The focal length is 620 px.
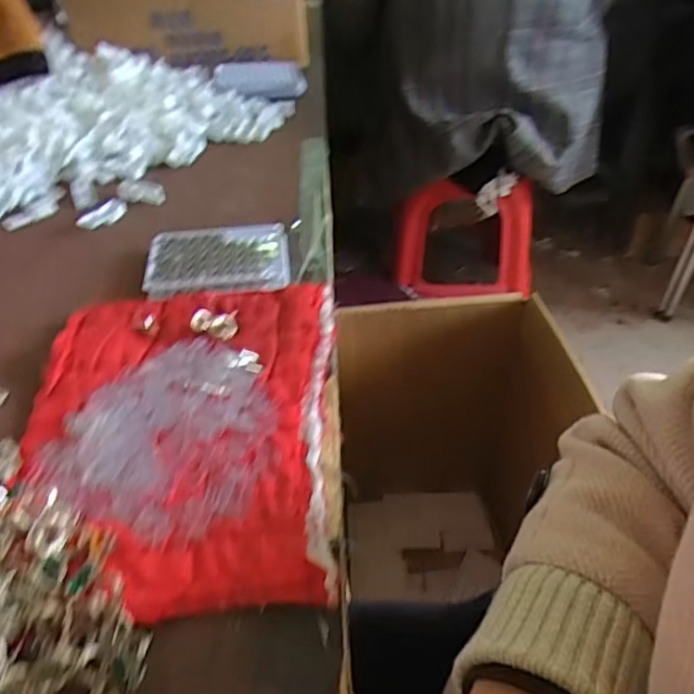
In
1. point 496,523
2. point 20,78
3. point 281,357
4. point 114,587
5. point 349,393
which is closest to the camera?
point 114,587

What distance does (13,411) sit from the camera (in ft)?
1.53

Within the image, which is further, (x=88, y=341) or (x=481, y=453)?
(x=481, y=453)

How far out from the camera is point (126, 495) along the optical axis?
15.78 inches

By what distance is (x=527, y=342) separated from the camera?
3.251 feet

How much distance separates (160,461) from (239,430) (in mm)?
58

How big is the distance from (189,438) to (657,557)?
30.0 centimetres

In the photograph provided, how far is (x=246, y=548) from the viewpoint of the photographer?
1.224 ft

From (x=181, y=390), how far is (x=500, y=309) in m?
0.59

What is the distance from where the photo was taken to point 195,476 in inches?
16.37

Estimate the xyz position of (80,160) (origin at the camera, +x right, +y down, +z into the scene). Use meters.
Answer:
(-0.333, -0.232, 0.768)

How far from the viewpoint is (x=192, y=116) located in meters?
0.86

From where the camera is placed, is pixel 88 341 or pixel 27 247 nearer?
pixel 88 341

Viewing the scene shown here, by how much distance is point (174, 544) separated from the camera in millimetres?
379

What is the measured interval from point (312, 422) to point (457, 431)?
714 mm

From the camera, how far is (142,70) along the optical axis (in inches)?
36.94

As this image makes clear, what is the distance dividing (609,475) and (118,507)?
0.29 m

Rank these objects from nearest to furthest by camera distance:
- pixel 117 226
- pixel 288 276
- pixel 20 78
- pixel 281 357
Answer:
1. pixel 281 357
2. pixel 288 276
3. pixel 117 226
4. pixel 20 78

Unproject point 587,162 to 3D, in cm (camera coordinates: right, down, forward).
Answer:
(53.2, -40.7, 135.9)

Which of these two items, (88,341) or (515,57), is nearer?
(88,341)

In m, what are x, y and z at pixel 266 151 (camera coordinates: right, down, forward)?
(-0.108, -0.263, 0.828)

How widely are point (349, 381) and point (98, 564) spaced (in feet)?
2.27

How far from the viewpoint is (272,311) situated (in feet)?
1.79
